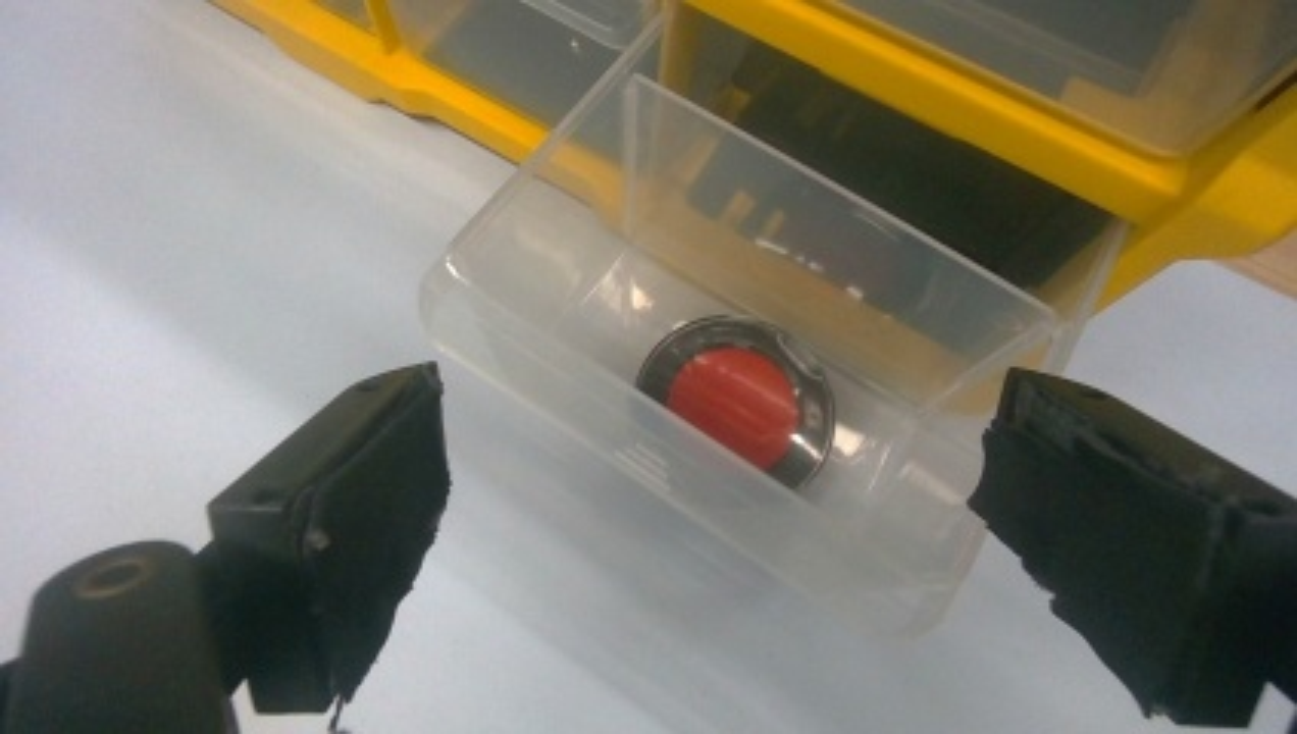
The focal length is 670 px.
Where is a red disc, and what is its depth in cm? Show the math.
Position in the image: (732, 392)
Endpoints: (688, 363), (792, 433)
Size in pixels = √((792 - 688)² + (433 - 363)²) = 125 px
True size ≈ 3.8 cm
Depth = focal length · true size / size in pixels = 670 · 3.8 / 125 = 20.4 cm
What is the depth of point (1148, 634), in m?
0.068
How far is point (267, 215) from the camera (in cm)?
25.7
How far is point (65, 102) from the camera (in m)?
0.272
